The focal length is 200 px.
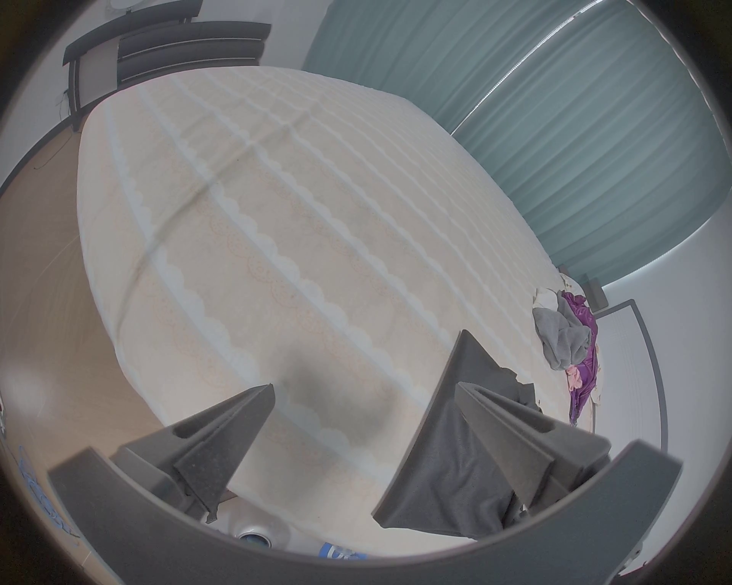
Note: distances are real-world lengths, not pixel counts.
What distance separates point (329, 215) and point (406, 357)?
168 mm

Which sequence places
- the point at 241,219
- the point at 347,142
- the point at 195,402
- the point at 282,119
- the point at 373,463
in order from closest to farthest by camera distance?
1. the point at 195,402
2. the point at 373,463
3. the point at 241,219
4. the point at 282,119
5. the point at 347,142

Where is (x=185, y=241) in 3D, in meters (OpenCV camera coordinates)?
(-0.146, -0.042, 0.123)

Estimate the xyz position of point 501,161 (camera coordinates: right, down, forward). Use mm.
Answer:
(934, -901, 1027)

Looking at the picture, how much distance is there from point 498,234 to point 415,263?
1.363 feet

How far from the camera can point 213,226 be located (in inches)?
5.53

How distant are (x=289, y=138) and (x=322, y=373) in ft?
1.00

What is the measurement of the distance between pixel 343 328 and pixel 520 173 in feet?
5.26

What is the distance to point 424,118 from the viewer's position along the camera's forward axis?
80.3 cm

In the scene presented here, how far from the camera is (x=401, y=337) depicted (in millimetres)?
189

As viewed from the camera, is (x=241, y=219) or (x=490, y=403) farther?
(x=241, y=219)

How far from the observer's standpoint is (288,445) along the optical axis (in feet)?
0.36

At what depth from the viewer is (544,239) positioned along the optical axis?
1152 millimetres

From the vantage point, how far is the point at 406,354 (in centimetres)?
18.4

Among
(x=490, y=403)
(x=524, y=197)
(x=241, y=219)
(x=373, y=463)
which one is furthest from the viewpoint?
(x=524, y=197)

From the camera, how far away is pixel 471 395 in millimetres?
78

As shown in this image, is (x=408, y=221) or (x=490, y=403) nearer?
(x=490, y=403)

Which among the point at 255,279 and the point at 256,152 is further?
the point at 256,152

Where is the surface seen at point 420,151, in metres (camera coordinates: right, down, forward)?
(0.147, -0.377, 0.447)

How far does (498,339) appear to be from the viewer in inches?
10.86

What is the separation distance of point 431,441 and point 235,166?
342mm

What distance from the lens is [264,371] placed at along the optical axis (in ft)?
0.40

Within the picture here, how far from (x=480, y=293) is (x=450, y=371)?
0.17 metres
